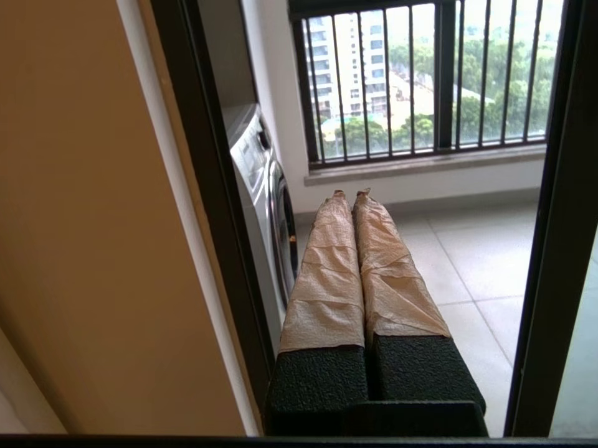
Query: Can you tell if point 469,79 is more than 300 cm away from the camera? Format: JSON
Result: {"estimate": false}
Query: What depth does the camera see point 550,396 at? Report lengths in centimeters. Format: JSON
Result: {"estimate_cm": 76}
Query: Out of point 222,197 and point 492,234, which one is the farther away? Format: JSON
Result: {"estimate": "point 492,234"}
